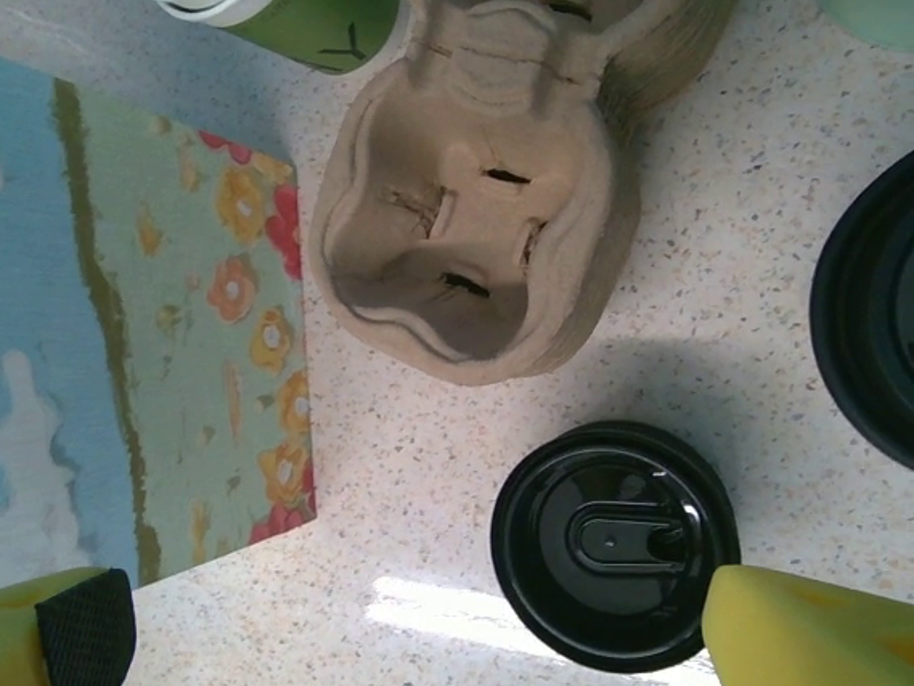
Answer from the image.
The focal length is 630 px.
Suppose the camera faces due south. Is the black lid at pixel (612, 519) on the west or east side of the green paper cup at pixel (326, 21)?
[a] east
[b] west
Answer:
b
Reading the image from its right edge, does the green paper cup come later than the black lid?
[a] yes
[b] no
Answer:
a
